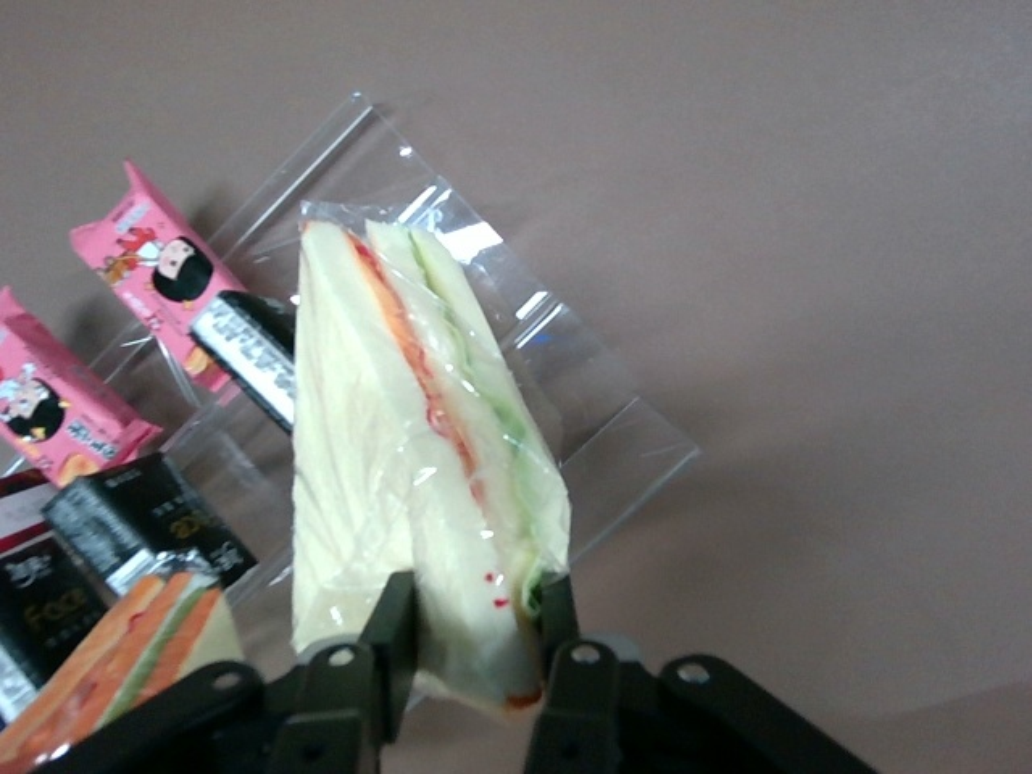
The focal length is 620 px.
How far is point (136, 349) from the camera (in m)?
0.380
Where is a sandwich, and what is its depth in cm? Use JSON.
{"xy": [416, 460], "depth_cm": 14.1}
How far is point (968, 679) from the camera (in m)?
0.375
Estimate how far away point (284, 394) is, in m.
0.238
